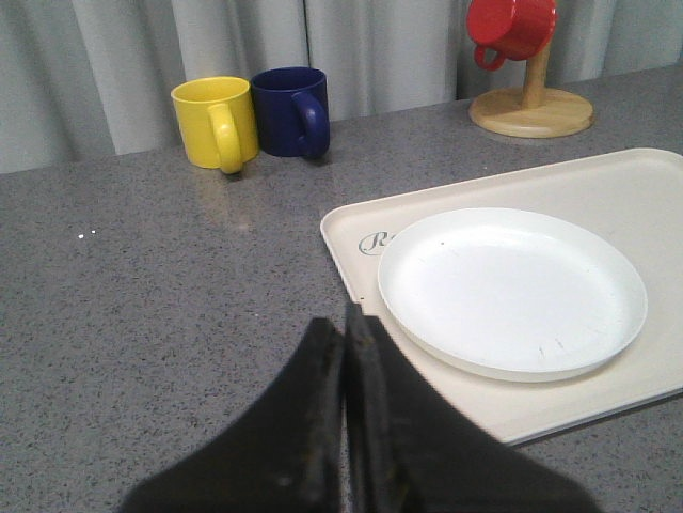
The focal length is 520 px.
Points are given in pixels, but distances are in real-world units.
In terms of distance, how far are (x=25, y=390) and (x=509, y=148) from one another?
514mm

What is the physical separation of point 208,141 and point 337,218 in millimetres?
192

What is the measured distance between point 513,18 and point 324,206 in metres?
0.27

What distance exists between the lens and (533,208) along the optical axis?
1.602 feet

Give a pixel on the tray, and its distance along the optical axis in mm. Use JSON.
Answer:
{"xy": [352, 241], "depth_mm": 466}

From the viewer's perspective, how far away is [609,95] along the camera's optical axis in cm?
71.1

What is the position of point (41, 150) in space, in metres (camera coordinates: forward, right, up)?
(0.637, -0.364, 0.100)

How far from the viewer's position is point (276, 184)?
564 mm

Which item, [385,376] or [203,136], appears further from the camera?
[203,136]

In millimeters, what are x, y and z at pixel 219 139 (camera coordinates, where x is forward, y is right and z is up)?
(546, -128, 97)

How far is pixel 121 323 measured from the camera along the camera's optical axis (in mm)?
397

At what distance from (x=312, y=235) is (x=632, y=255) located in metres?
0.27

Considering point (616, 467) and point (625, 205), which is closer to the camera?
point (616, 467)

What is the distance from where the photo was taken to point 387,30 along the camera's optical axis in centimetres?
67.0

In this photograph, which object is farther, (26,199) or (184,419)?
(26,199)

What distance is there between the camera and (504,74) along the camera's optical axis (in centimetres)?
73.9

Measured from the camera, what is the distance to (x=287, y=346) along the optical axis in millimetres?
365

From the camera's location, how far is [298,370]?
0.308 ft
